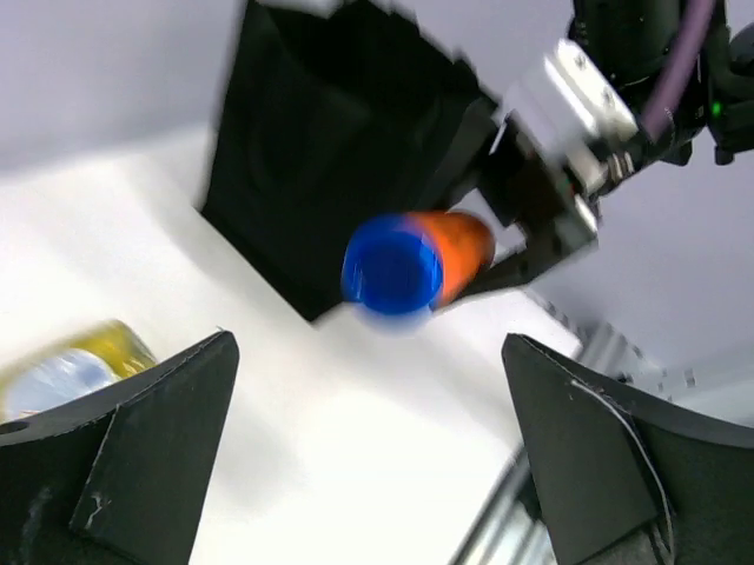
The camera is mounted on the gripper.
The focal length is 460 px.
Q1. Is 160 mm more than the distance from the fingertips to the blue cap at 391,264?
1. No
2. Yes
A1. 2. Yes

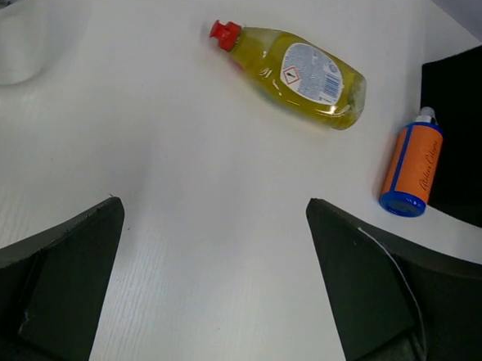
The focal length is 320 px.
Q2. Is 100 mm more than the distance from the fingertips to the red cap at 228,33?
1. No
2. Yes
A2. 1. No

